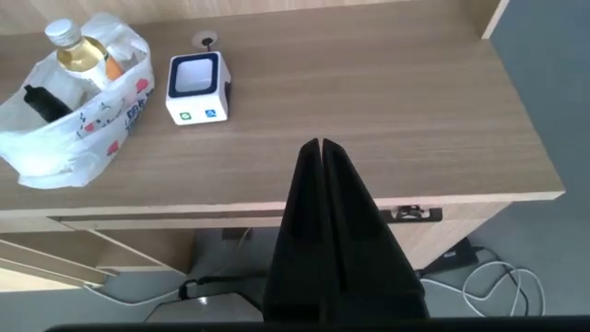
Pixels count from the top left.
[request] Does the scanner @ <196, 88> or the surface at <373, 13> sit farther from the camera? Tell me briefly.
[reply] It's the surface at <373, 13>.
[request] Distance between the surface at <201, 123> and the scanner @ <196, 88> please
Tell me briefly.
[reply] I'd say 6.5 cm.
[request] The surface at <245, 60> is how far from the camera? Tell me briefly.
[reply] 61.8 cm.
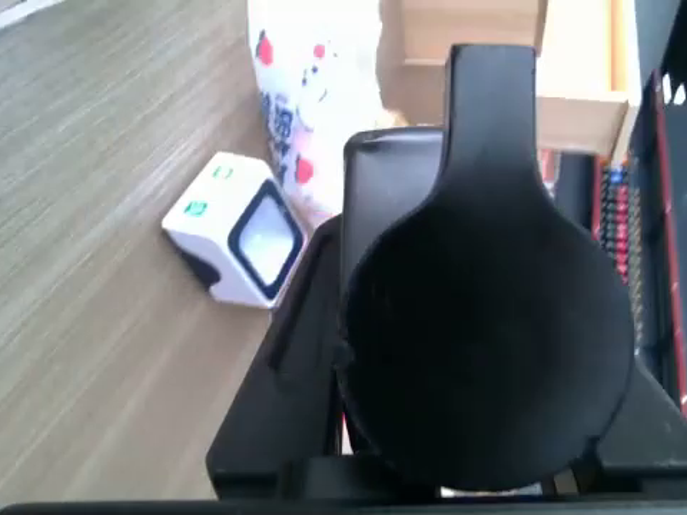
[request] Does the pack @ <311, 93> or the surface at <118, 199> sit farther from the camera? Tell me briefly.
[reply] It's the pack @ <311, 93>.
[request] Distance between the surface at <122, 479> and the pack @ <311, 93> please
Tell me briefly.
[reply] I'd say 37.6 cm.
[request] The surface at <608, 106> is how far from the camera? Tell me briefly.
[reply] 81.0 cm.
